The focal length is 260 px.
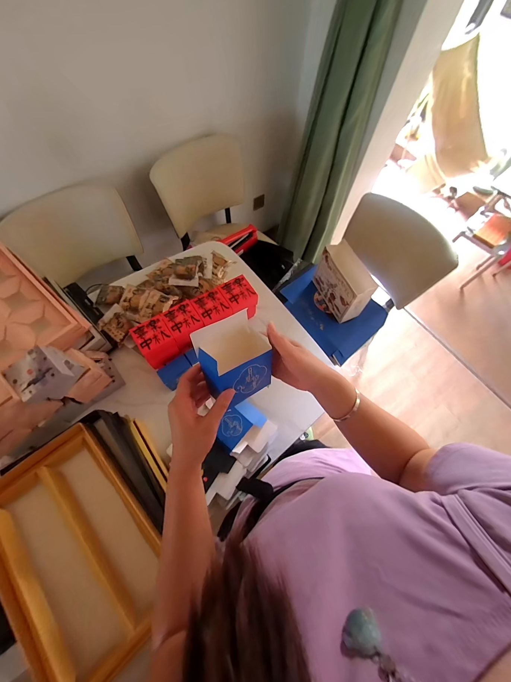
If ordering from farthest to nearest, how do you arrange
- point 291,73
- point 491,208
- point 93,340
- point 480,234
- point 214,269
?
point 491,208, point 480,234, point 291,73, point 214,269, point 93,340

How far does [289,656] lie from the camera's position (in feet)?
0.571

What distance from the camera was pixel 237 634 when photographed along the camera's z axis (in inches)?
7.49

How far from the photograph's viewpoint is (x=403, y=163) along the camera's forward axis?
193.6 cm

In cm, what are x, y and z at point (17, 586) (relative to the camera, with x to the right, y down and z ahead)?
(-41.1, 42.4, 45.0)

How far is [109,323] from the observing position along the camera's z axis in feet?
2.597

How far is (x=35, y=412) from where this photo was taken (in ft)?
1.966

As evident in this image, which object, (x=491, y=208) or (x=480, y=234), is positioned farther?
(x=491, y=208)

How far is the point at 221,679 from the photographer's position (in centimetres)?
16.6

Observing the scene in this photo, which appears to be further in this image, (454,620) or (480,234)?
(480,234)

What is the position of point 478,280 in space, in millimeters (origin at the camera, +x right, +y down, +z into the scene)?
(1570, -423, 1833)

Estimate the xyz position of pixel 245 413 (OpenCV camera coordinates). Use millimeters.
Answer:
(-27, 196, 704)

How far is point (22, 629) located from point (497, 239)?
2.445 meters

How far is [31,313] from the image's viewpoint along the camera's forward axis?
68.1 cm

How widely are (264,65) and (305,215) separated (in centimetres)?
65.7

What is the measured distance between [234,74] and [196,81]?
17.5 centimetres

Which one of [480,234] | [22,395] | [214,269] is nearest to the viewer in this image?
[22,395]

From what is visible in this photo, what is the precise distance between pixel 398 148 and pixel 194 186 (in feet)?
6.069

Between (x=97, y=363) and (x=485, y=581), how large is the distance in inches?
33.10

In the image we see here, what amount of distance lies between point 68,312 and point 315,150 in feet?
4.032

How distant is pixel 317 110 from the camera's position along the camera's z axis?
1.091 metres

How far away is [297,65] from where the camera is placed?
1157mm

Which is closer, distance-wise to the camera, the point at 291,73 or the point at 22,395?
the point at 22,395
